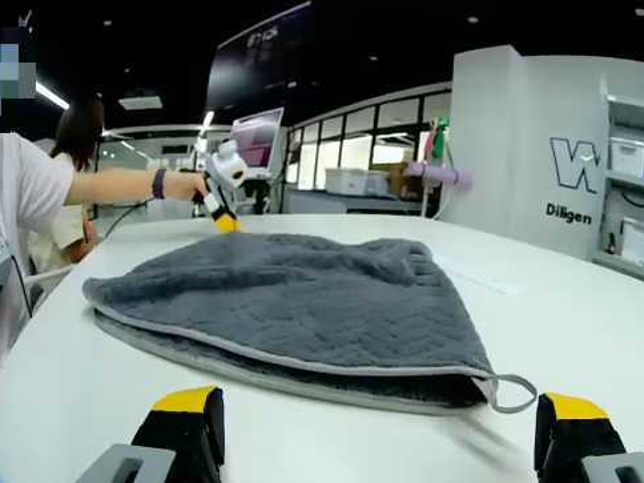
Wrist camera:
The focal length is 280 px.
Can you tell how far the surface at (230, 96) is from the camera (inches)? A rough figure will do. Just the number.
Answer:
39
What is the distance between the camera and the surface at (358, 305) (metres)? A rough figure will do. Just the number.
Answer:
0.23
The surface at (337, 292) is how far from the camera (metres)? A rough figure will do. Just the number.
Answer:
0.26
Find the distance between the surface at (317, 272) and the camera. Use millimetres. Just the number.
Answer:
311
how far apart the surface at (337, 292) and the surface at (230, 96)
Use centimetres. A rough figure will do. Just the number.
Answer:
106
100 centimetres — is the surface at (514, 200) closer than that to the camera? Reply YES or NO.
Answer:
NO.
